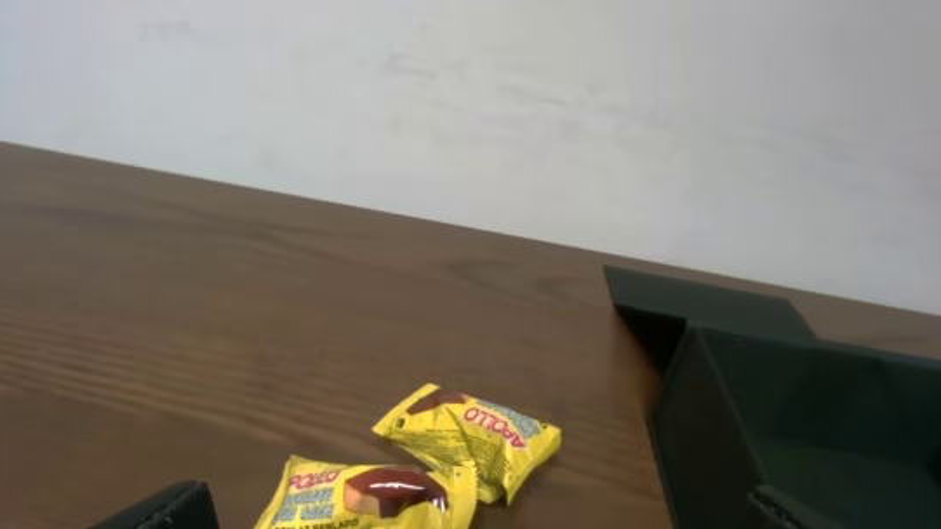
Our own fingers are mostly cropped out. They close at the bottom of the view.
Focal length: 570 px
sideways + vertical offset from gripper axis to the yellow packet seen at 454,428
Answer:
Go 0.009 m left and 0.118 m down.
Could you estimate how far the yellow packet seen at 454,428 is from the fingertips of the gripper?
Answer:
0.212 m from the fingertips.
